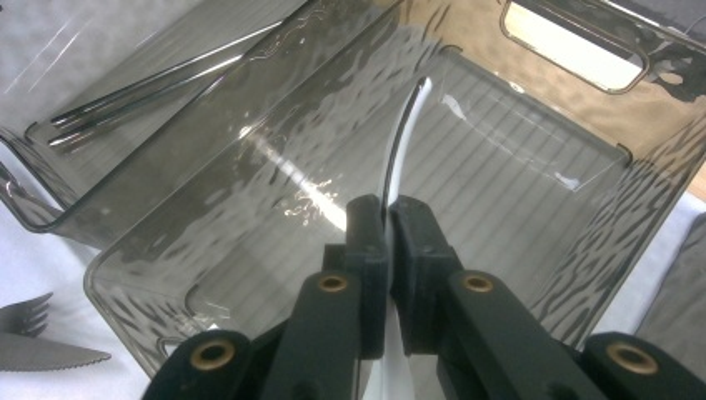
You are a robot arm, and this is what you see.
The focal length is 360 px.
1. Tell me the distance from the viewpoint to point 50,30. (Unit: millimetres) A rough figure will do.
234 mm
2. Tell me the distance from the viewpoint to point 109,130. (Unit: millimetres) A rough figure will do.
254 mm
3. Tell me the distance from the viewpoint to point 205,170. (Unit: millimetres) A rough figure will do.
159 mm
4. Tell me the distance from the viewpoint to point 385,19. (Unit: millimetres) A rough figure will do.
191 mm
5. Tell me the distance from the viewpoint to point 52,135. (Unit: millimetres) A rough figure will do.
253 mm
6. Tell me the distance from the viewpoint to point 600,65. (Unit: millimetres) A rough figure will do.
206 mm
7. What depth does the camera see point 688,264 at (millimetres)? A rough figure will do.
190 mm
8. How far from point 50,30 is point 688,264 (millimetres)? A rough figure will do.
403 mm
